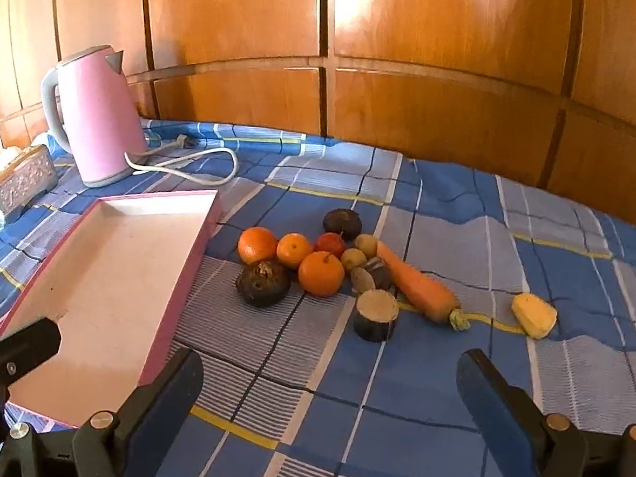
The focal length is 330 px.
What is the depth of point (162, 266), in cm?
31.5
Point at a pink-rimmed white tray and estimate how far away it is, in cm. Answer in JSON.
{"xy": [115, 283], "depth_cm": 29.1}
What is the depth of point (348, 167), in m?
0.480
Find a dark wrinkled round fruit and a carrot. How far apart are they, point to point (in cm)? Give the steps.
Dark wrinkled round fruit: at (262, 283), depth ≈ 27.9 cm
Carrot: at (430, 296), depth ≈ 27.2 cm
Difference in the image plane ≈ 14.4 cm
Depth difference = 27.9 - 27.2 = 0.7 cm
Straight-line distance = √(difference in the image plane² + depth difference²) = √(14.4² + 0.7²) = 14.4 cm
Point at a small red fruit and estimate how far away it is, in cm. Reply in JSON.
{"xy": [331, 242], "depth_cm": 33.0}
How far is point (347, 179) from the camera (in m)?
0.454
